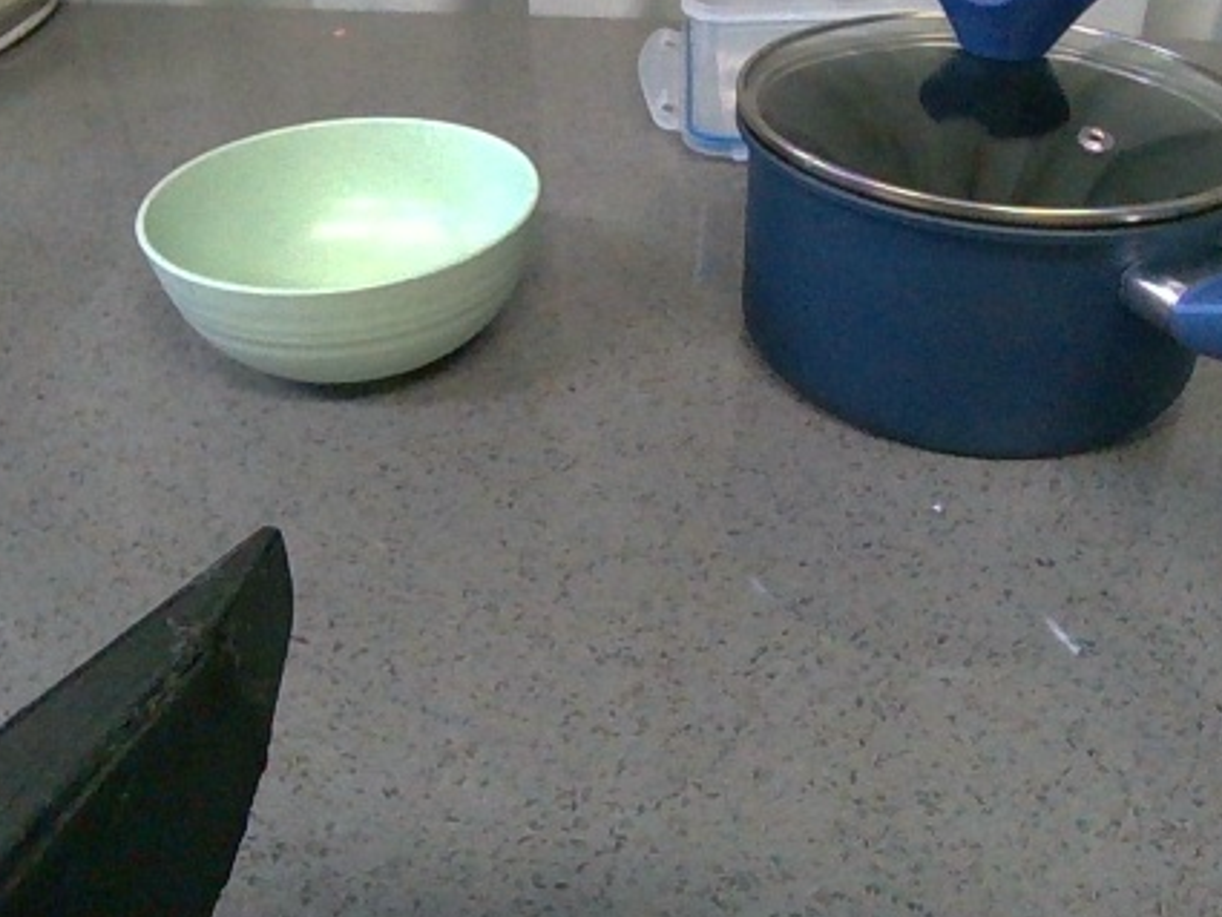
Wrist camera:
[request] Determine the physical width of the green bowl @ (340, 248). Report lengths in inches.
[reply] 4.9 inches
